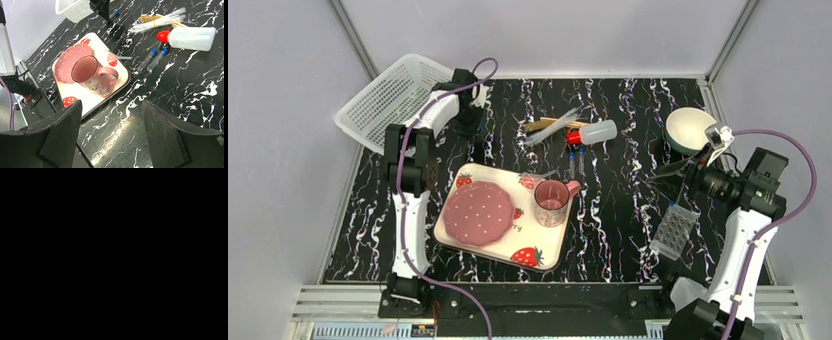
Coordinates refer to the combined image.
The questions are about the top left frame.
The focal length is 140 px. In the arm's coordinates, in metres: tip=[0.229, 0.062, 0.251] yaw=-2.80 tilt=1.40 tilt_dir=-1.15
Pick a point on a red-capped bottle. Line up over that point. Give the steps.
Red-capped bottle: at (190, 38)
Going straight down, the gripper lands at: (150, 136)
Gap right in the image ~ 0.148 m
Gap up in the image ~ 0.231 m
Image right, in the arm's axes = (cos(yaw), sin(yaw)) = (cos(-2.80), sin(-2.80)) = (-0.942, -0.335)
Image up, in the arm's axes = (-sin(yaw), cos(yaw)) = (0.335, -0.942)
Move = gap right * image right + gap up * image up = 0.148 * (-0.942, -0.335) + 0.231 * (0.335, -0.942) = (-0.062, -0.267) m
Target = tip + move = (0.229, 0.062) + (-0.062, -0.267) = (0.167, -0.205) m
Distance to move = sqrt((-0.062)**2 + (-0.267)**2) = 0.274 m
Lined up to begin with (within 0.02 m)? 0.274 >= 0.02, so no
